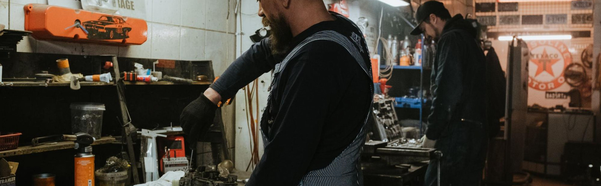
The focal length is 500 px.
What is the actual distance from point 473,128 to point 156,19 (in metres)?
2.31

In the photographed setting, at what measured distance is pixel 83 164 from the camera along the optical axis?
282 cm

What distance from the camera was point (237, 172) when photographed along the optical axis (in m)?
3.47

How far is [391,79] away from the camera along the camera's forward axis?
18.2 feet

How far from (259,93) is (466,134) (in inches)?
68.8

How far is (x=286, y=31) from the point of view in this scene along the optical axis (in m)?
1.49

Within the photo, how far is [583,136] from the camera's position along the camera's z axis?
711 centimetres

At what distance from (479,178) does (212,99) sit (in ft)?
7.12

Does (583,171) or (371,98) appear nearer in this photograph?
(371,98)

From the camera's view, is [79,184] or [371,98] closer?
[371,98]

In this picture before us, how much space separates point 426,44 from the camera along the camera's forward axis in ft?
18.4

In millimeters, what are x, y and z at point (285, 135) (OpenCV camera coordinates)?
(-38, 107, 1239)

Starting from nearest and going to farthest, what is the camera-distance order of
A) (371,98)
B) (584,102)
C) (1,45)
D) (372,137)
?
(371,98)
(1,45)
(372,137)
(584,102)

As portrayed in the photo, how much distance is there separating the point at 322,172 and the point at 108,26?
2.13 m

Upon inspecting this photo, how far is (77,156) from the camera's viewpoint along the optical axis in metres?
2.82

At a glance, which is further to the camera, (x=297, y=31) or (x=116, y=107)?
(x=116, y=107)

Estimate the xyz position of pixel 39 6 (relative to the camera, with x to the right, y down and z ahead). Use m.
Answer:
(-1.41, -0.47, 2.69)

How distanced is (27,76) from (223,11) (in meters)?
1.72

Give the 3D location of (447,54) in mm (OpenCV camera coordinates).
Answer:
(981, -258, 3309)

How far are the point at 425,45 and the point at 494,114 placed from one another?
1252 mm

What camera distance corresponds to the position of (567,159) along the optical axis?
6895mm

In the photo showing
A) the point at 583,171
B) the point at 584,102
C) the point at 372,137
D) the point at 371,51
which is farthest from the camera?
the point at 584,102

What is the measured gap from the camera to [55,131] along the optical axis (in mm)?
2977
